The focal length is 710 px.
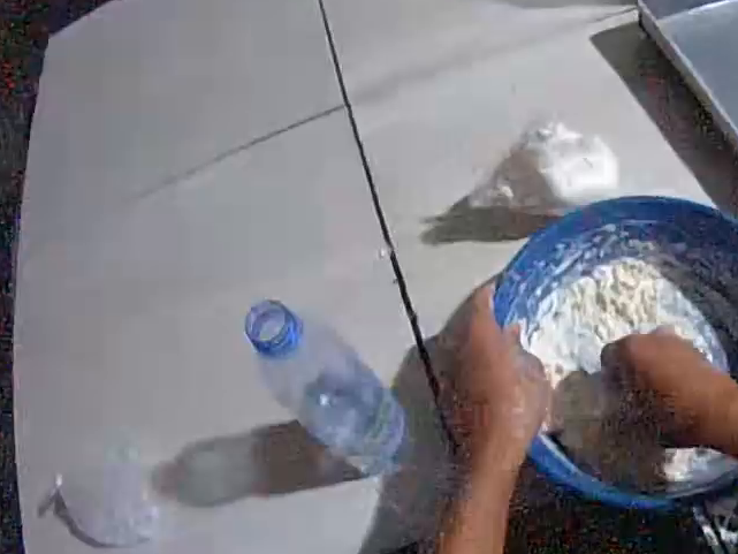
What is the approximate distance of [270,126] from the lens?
804 mm

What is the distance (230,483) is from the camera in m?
0.624

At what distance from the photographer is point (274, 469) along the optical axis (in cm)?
61.9

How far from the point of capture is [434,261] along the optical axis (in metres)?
0.690

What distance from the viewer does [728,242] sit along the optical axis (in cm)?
57.4

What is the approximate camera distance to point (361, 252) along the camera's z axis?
0.712m

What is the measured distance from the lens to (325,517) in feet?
1.941

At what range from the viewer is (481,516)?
1.445 ft

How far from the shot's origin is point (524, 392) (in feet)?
1.569

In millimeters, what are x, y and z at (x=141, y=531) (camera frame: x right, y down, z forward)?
(-236, 236, 637)
